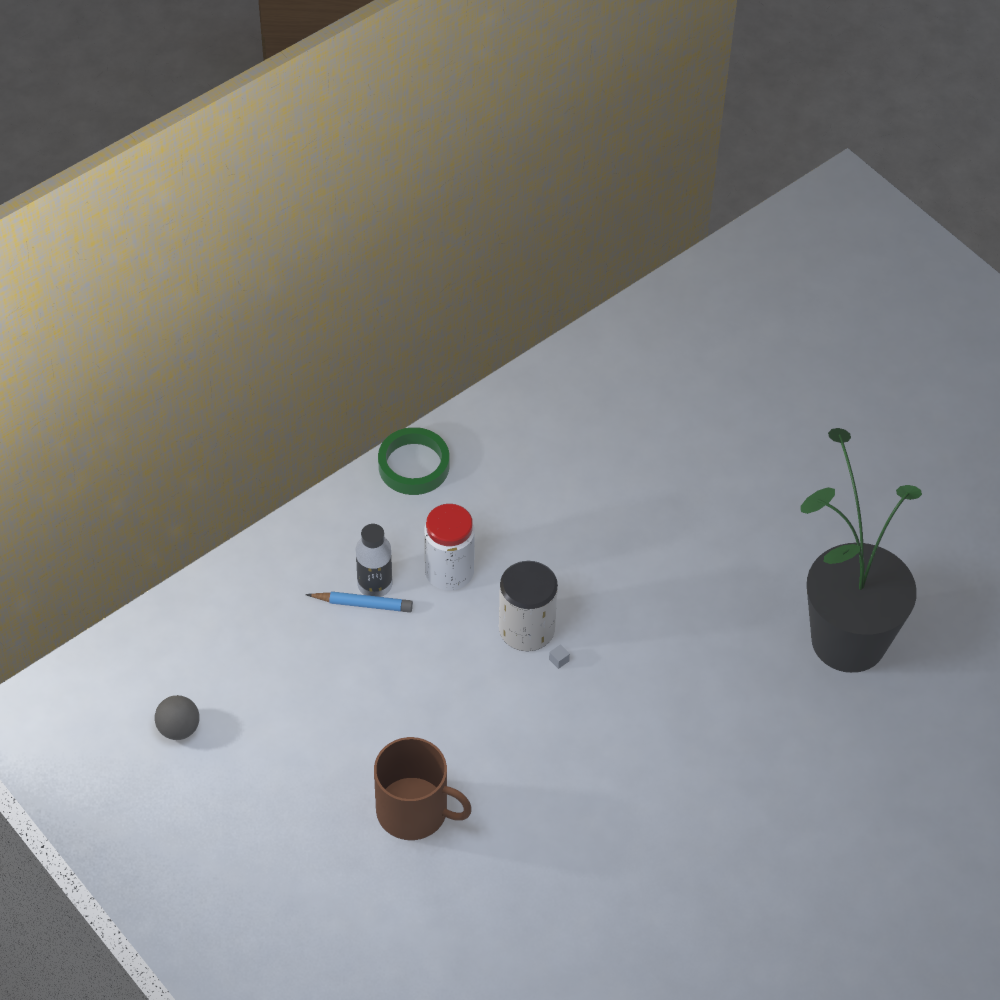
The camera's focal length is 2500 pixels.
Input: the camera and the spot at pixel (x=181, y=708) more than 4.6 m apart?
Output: no
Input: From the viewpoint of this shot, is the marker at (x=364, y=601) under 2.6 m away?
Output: no
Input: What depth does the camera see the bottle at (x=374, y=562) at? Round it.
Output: around 3.2 m
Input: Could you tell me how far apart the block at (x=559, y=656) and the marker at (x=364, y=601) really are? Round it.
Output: around 0.3 m
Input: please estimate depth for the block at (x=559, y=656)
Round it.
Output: around 3.2 m
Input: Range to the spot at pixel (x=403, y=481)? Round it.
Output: around 3.4 m
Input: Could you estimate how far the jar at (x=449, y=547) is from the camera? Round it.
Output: around 3.2 m
